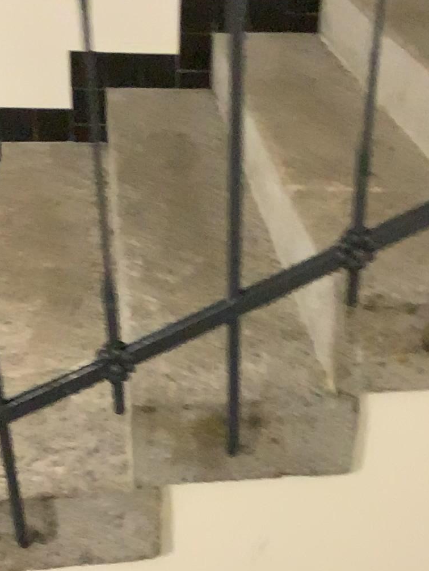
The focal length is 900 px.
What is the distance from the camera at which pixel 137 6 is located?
2.53m

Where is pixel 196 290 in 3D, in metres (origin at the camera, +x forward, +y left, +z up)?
(1.56, 0.03, -0.01)

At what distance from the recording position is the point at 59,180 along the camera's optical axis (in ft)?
7.91

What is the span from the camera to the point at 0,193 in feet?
7.64

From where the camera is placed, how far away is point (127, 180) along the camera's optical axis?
2.06 metres

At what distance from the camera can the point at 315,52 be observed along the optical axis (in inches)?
93.2

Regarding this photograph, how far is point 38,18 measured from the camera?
251cm

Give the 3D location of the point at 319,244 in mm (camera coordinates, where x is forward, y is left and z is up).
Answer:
(1543, -180, 70)

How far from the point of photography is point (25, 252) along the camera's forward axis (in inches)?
80.0

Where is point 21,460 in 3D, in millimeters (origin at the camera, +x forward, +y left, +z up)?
(1388, 298, -272)

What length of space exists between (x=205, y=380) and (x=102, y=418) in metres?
0.23

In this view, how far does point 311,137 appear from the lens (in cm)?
186

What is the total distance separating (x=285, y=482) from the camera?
1.40m
